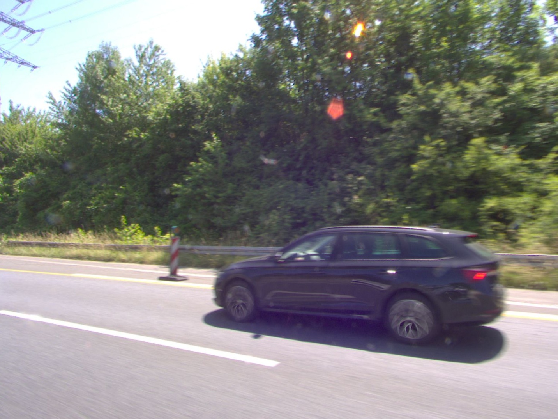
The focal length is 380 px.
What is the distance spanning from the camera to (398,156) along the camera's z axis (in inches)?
560

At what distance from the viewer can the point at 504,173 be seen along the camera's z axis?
1232 centimetres

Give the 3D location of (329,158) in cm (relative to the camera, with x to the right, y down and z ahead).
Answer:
(251, -239, 1872)

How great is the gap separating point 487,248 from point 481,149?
1033 centimetres

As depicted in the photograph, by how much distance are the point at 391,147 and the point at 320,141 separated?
13.6 ft

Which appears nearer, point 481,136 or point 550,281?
point 550,281

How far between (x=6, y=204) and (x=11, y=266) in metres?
22.1

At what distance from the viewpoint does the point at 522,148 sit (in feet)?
38.8

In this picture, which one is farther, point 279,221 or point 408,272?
point 279,221

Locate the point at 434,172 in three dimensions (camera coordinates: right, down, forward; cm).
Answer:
(527, -121, 1268)

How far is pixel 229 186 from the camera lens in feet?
61.3

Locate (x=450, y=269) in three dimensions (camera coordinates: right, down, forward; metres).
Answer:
(2.07, 0.70, 4.46)

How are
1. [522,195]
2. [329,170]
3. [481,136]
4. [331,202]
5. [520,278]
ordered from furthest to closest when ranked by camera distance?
[329,170] > [331,202] > [481,136] > [522,195] > [520,278]

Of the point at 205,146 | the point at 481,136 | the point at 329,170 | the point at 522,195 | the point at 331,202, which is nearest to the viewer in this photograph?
the point at 522,195

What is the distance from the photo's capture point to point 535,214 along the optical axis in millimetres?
11823

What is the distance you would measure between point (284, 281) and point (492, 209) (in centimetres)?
930

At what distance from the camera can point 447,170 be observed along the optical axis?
40.9 feet

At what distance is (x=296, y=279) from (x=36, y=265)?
14297 millimetres

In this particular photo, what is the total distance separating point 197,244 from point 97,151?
14.9 m

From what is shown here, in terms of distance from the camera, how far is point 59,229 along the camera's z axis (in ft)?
88.7

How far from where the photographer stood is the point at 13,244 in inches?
965

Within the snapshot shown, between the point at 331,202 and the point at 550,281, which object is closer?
the point at 550,281

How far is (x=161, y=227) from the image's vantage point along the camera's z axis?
2148 centimetres
